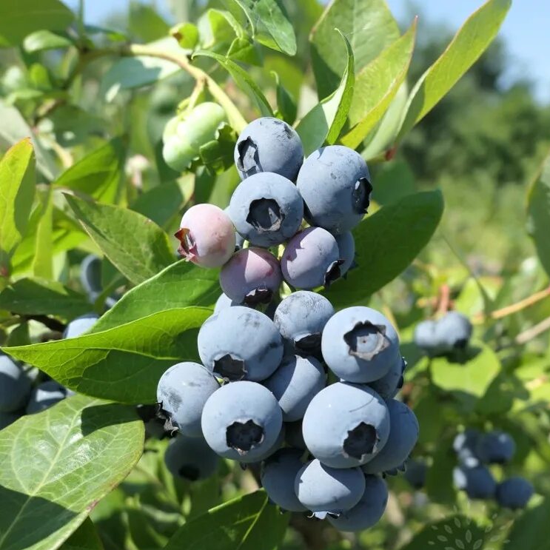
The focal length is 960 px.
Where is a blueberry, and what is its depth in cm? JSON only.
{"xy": [334, 188], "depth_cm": 18.4}
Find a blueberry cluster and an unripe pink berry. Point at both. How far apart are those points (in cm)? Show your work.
Blueberry cluster: pixel (290, 340), depth ≈ 18.5 cm
Unripe pink berry: pixel (206, 235), depth ≈ 18.4 cm
Offset in the image plane ≈ 2.5 cm
Depth offset = 18.5 - 18.4 = 0.1 cm
Total distance = sqrt(offset in the image plane^2 + depth offset^2) = sqrt(2.5^2 + 0.1^2) = 2.5 cm
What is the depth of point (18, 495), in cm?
18.6
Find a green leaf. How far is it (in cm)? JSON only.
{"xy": [121, 356], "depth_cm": 19.5}
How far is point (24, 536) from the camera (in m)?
0.179
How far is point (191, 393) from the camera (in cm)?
18.5
